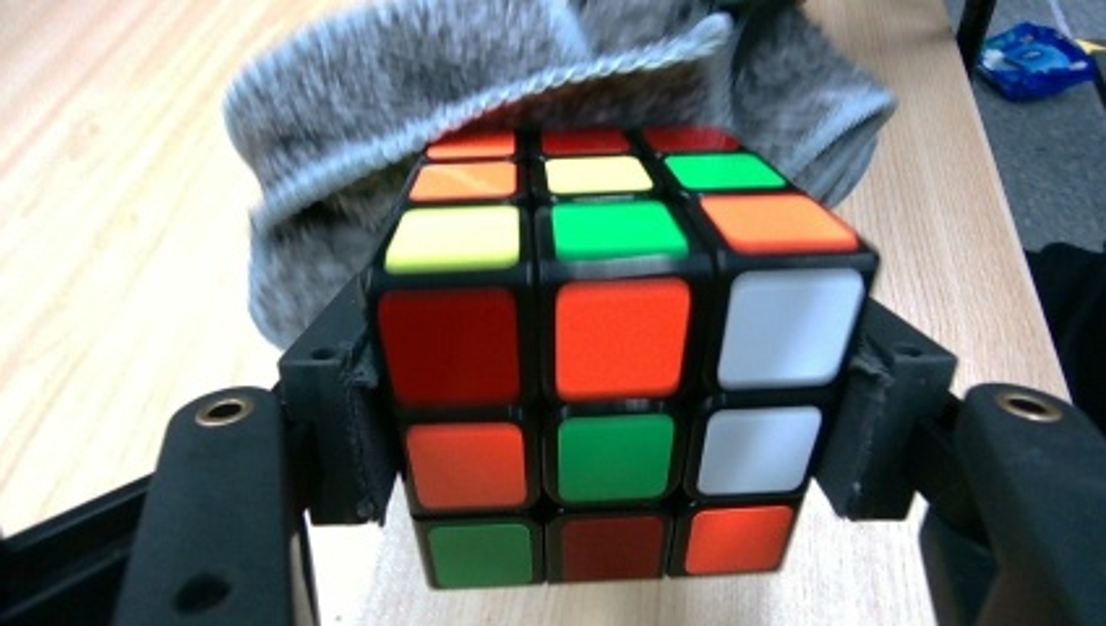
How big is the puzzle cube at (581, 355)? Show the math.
Actual size ≈ 6.0 cm
Opposite edges: (381, 364), (850, 344)
Size in the image = √((850 − 381)² + (364 − 344)²) = 469 px
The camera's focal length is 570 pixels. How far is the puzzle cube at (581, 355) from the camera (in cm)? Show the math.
Distance = focal length × actual size / size in the image = 570 × 6.0 / 469 = 7.3 cm
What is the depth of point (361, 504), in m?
0.080
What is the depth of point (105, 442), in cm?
19.6
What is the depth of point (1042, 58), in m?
1.115
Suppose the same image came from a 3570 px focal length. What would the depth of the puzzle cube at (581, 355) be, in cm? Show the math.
Distance = focal length × actual size / size in the image = 3570 × 6.0 / 469 = 45.7 cm
